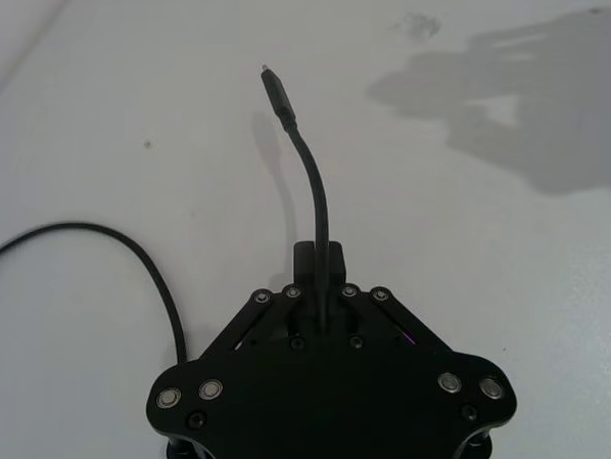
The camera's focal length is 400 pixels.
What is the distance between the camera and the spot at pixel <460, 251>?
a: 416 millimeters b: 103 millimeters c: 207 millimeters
c
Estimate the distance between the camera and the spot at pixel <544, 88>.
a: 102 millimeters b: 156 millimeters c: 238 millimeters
c
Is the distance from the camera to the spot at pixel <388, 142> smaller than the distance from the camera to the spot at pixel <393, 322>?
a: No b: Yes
a
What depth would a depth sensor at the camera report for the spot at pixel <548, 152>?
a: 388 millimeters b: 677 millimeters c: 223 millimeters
c
